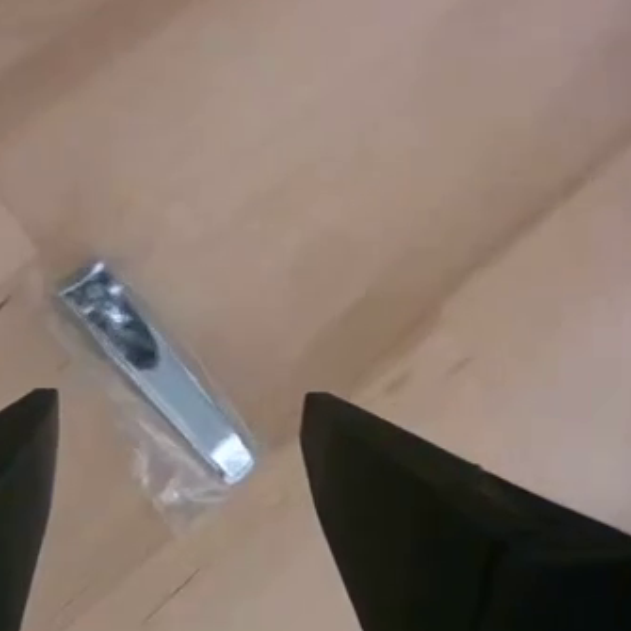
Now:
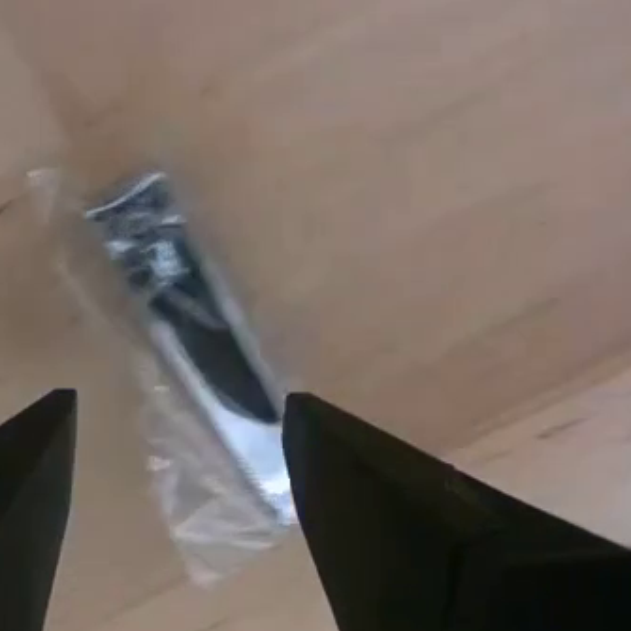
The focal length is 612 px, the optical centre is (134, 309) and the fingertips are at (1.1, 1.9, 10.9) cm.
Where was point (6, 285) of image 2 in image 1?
[16, 348]
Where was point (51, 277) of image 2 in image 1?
[47, 337]
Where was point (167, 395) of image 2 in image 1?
[133, 402]
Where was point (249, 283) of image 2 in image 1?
[171, 319]
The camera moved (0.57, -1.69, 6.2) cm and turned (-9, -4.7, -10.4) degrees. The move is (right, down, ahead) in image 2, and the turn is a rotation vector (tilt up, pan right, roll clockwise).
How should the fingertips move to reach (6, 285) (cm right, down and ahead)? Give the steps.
In image 1: (16, 348)
Lens distortion: small
Without the rotation = (16, 348) rotated by (9, 4.7, 10.4) degrees = (70, 235)
Shift in x = 70 - 6 = 64 px
Pixels from centre = 70 - 134 = -64 px
Depth = (focal length · move right - pixels from centre · move ahead) / shift = (612 · 0.57 - (-64) · 6.2) / 64 = (348.84 - (-396.8)) / 64 = 745.64 / 64 = 11.7 cm
Right of the camera = (x - centre x) · depth / focal length = (6 - 134) · 11.7 / 612 = -2.4 cm
Down from the camera = (y - centre y) · depth / focal length = (285 - 309) · 11.7 / 612 = -0.5 cm
Offset = (right, down, depth) - fingertips = (-2.4, -0.5, 11.7) - (1.1, 1.9, 10.9) = (-3.5, -2.4, 0.8) cm
Between the fingers? no
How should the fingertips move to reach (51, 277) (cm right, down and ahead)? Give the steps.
In image 1: (47, 337)
Lens distortion: small
Without the rotation = (47, 337) rotated by (9, 4.7, 10.4) degrees = (102, 230)
Shift in x = 102 - 51 = 51 px
Pixels from centre = 102 - 134 = -32 px
Depth = (focal length · move right - pixels from centre · move ahead) / shift = (612 · 0.57 - (-32) · 6.2) / 51 = (348.84 - (-198.4)) / 51 = 547.24 / 51 = 10.7 cm
Right of the camera = (x - centre x) · depth / focal length = (51 - 134) · 10.7 / 612 = -1.5 cm
Down from the camera = (y - centre y) · depth / focal length = (277 - 309) · 10.7 / 612 = -0.6 cm
Offset = (right, down, depth) - fingertips = (-1.5, -0.6, 10.7) - (1.1, 1.9, 10.9) = (-2.6, -2.5, -0.2) cm
Between the fingers? no
